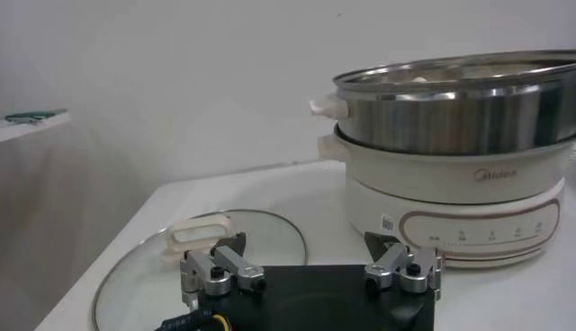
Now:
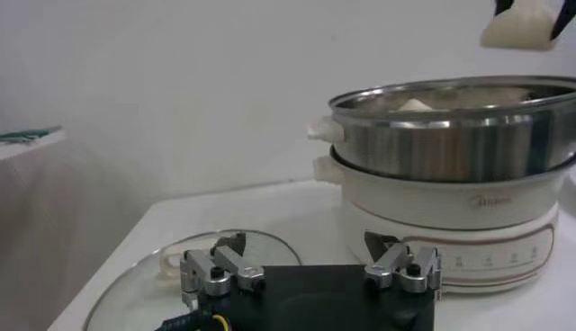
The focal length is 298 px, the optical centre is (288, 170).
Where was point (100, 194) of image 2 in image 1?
[106, 177]
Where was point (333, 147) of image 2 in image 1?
[337, 126]
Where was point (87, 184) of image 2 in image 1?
[93, 167]
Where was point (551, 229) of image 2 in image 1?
[556, 204]
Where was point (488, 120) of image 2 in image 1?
[495, 91]
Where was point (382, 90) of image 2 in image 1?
[387, 69]
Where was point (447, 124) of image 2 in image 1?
[453, 95]
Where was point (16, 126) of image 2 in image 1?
[22, 108]
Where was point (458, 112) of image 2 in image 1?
[464, 83]
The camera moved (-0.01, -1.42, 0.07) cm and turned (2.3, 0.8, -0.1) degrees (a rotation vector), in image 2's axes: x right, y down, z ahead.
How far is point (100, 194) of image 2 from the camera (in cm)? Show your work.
Same point in image 1: (106, 177)
Lens distortion: small
With the camera's turn undone = (106, 177) rotated by (-2.3, -0.8, 0.1) degrees = (100, 189)
Parallax in y = 189 - 194 = -5 px, too small to triangulate
Estimated depth ~ 73.2 cm
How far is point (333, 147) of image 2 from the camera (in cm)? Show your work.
Same point in image 1: (337, 126)
Lens distortion: small
With the camera's turn undone = (337, 126) rotated by (-2.3, -0.8, 0.1) degrees = (333, 138)
Parallax in y = 138 - 147 = -9 px, too small to triangulate
Estimated depth ~ 42.9 cm
